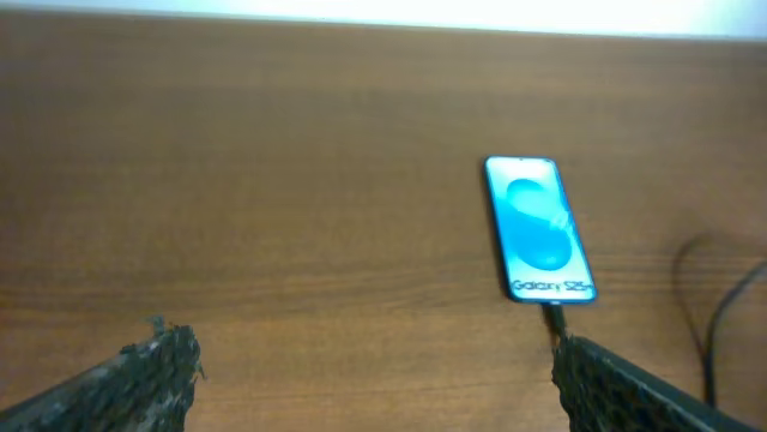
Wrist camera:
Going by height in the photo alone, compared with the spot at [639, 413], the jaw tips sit higher.
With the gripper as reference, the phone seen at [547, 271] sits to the right.
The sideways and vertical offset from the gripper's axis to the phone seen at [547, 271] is 14.1cm right and 11.8cm down.
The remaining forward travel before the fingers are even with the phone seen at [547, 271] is 21.0cm.
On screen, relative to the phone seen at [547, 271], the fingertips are lower.
